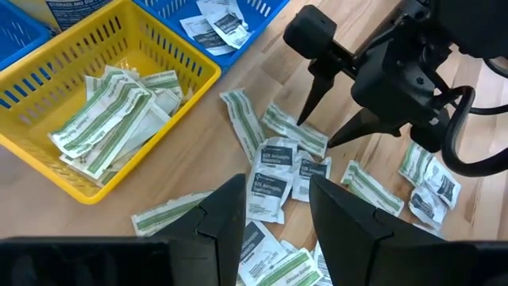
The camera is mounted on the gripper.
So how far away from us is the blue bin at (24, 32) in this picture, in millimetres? 214
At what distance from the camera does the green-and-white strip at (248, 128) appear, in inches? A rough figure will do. 11
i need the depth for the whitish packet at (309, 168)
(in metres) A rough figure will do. 0.29
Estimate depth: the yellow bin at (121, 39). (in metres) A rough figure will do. 0.25
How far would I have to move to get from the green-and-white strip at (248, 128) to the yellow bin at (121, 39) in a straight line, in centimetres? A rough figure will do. 15
